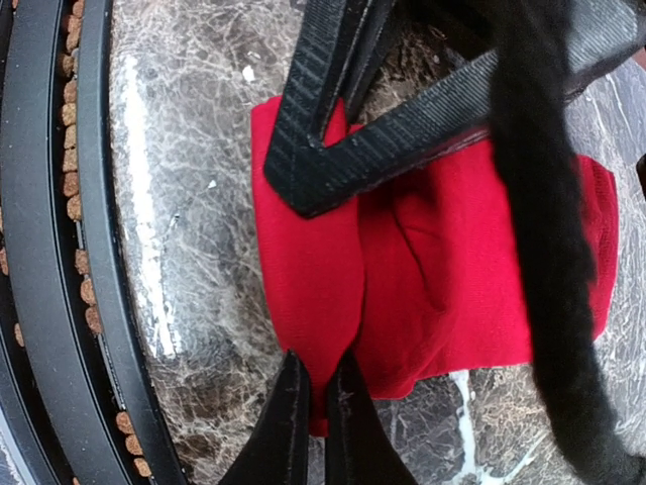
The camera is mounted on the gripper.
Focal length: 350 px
- quick q: the point at x=28, y=239 farther from cam than the point at x=580, y=130?
- Nope
- Quick one: depth of the point at x=221, y=142?
- 3.5 inches
- Tell me the distance from the viewpoint to the point at x=102, y=19.
- 3.2 inches
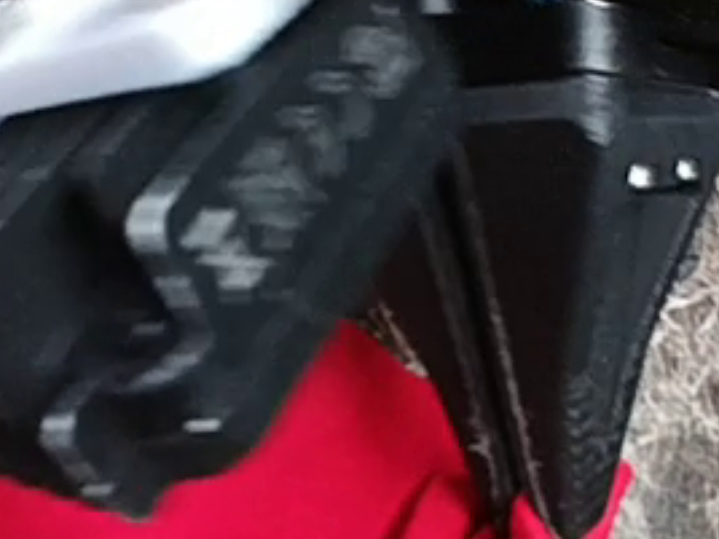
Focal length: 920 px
- quick q: the point at x=114, y=357 farther from cam than the point at x=653, y=207?
- Nope
- Quick one: depth of the point at x=240, y=366?
- 2.5 inches
- Tell me the distance from the viewpoint to the point at x=688, y=508.
- 6.8 inches
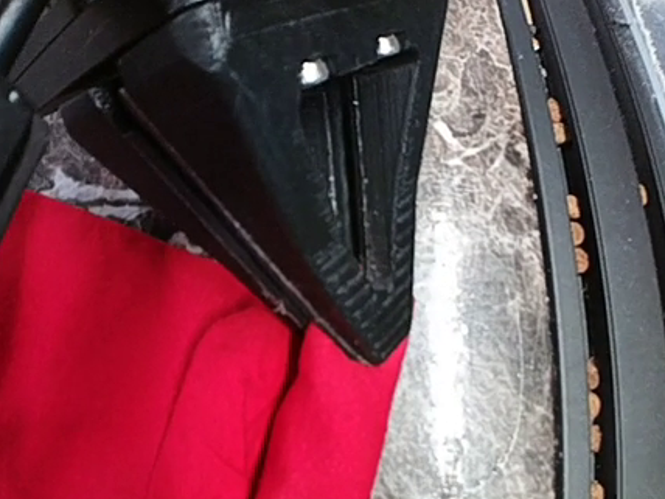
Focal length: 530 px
- quick q: the point at x=117, y=118 farther from cam than the point at x=309, y=350?
- Nope
- Quick one: depth of the point at x=401, y=201?
- 4.0 inches
- Tell me the distance from the viewpoint to the point at x=111, y=356.
- 4.4 inches
